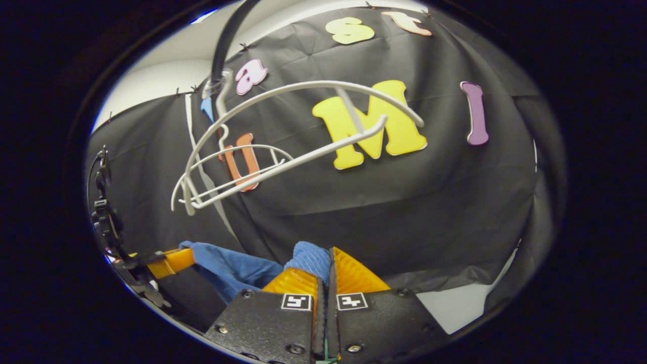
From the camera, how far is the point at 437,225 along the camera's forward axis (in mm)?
541

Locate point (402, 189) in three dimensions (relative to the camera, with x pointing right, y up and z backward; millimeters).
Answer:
(277, -15, -535)

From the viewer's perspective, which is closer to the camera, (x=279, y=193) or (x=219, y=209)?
(x=279, y=193)

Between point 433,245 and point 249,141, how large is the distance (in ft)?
3.310

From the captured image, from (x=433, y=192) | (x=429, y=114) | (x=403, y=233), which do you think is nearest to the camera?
(x=429, y=114)

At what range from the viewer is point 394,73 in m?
0.398

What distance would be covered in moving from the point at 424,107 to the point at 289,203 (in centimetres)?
68.9

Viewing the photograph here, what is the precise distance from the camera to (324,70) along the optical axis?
0.474m

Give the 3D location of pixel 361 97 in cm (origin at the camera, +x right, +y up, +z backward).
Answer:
(12.4, 34.2, -46.9)

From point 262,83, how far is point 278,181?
20.91 inches

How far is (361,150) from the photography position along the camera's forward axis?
0.537 meters

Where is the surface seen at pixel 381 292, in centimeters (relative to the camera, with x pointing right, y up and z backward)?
(3.0, -6.3, -6.4)

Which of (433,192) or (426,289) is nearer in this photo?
(433,192)

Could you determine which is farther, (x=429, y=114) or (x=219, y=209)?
(x=219, y=209)

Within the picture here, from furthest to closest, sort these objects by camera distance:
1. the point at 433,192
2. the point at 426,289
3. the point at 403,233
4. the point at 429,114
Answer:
the point at 426,289 → the point at 403,233 → the point at 433,192 → the point at 429,114

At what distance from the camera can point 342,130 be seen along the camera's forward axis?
20.74 inches

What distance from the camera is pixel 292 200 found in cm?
68.8

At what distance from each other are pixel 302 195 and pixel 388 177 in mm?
350

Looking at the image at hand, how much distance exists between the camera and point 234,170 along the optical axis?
0.747 metres

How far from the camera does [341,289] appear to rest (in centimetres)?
7.8

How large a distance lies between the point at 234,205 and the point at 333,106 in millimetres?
783

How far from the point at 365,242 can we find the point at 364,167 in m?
0.372

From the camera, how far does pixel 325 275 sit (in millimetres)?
98
